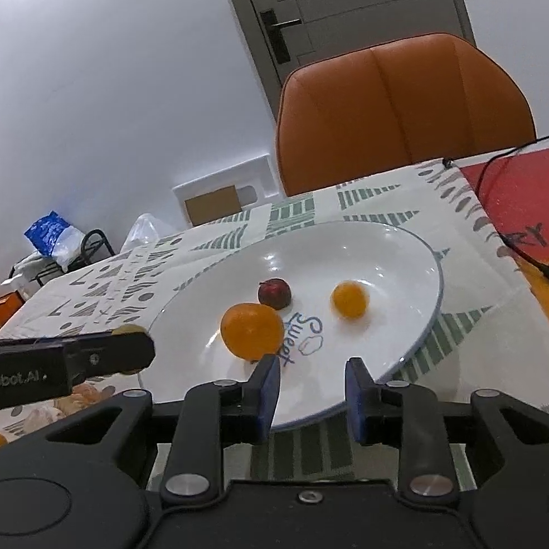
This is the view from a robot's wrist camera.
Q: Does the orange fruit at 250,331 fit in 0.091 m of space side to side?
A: Yes
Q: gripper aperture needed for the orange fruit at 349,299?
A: Maybe 0.025 m.
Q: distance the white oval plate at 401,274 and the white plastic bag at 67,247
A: Approximately 1.944 m.
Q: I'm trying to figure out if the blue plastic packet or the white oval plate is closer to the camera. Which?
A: The white oval plate, I think.
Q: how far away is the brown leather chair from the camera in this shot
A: Its depth is about 0.730 m.
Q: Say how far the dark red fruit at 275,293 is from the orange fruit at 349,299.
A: 0.068 m or so.
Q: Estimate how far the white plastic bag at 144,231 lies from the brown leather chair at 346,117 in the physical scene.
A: It's about 1.264 m.
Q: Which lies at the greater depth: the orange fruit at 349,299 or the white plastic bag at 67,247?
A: Looks like the white plastic bag.
